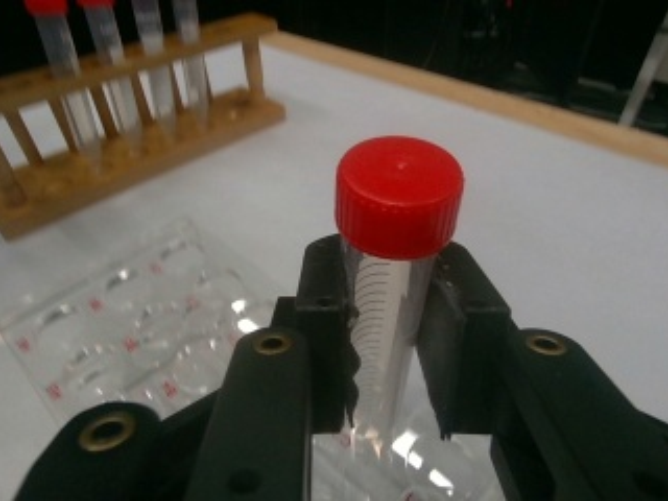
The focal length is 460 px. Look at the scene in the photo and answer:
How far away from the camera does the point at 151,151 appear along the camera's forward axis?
1.160ft

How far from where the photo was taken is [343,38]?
1594mm

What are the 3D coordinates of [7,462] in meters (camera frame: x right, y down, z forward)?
(-0.137, 0.089, 0.191)

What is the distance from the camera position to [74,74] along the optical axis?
0.942 ft

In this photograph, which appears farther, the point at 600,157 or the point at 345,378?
the point at 600,157

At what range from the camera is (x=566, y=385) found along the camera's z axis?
0.199ft

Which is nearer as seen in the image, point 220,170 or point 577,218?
point 577,218

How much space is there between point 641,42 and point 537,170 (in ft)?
6.33

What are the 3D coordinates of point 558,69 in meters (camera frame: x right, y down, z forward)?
(0.807, -0.649, 1.613)

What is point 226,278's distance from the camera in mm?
269

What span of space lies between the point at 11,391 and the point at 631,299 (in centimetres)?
32.2

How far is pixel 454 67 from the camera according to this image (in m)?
1.56

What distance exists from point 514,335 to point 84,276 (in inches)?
10.54

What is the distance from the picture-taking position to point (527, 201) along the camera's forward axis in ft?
1.04

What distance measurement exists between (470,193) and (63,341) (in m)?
0.27

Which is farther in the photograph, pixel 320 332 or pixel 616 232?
pixel 616 232

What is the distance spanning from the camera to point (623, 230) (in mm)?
292
